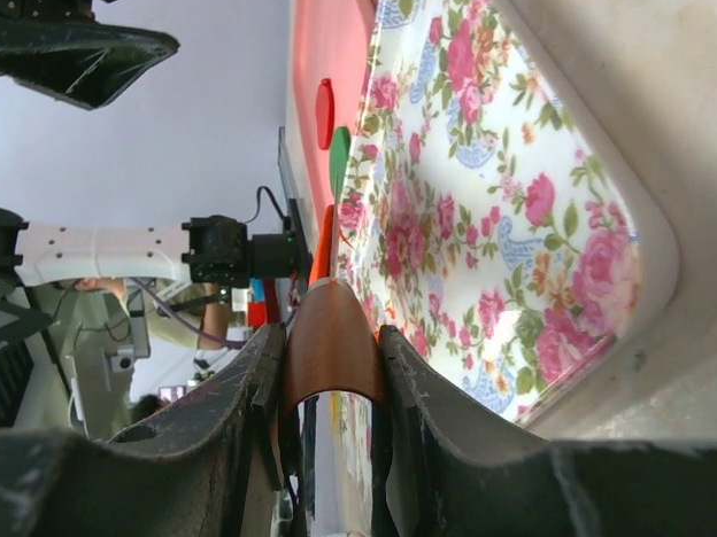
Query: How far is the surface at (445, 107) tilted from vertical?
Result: roughly 89 deg
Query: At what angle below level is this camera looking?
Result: roughly 15 deg
